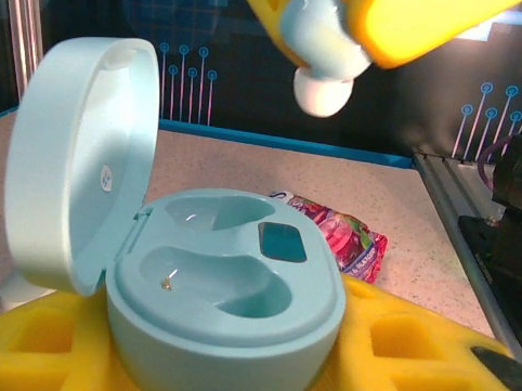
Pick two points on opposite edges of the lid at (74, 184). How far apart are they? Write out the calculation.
True span: about 3.7 cm
Edge pixels: (55, 289), (103, 37)
Span in the image = sqrt((103 - 55)^2 + (289 - 37)^2) = 257 px
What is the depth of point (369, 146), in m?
0.735
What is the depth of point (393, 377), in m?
0.055
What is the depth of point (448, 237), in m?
0.484
